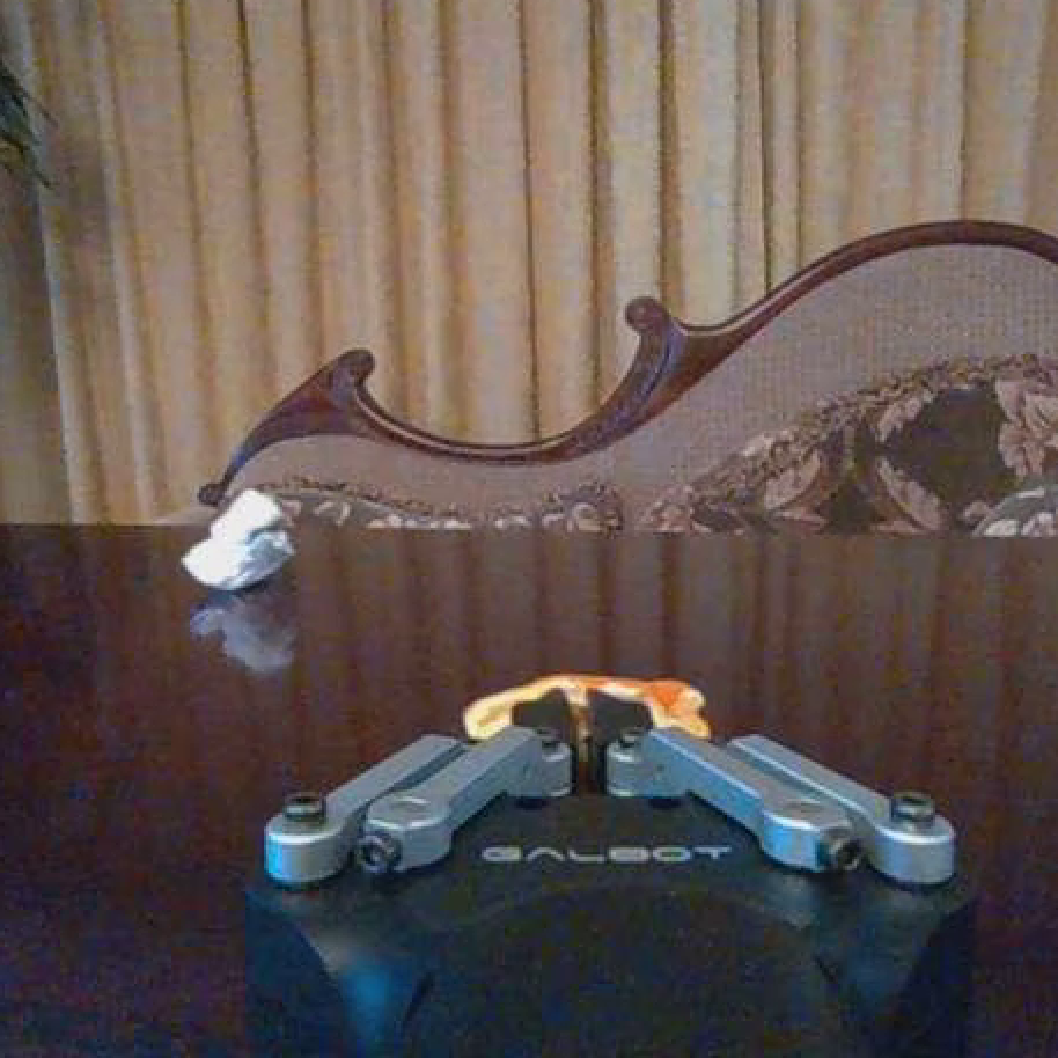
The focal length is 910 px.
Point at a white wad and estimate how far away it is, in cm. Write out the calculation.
Position in the image: (237, 542)
Edges: (207, 584), (282, 509)
Apparent size = sqrt((282 - 207)**2 + (584 - 509)**2) = 106 px
True size ~ 4.6 cm
Depth = focal length * true size / apparent size = 910 * 4.6 / 106 = 39.5 cm
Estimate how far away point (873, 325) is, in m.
1.497
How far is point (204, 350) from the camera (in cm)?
239.8
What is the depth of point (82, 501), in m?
2.491
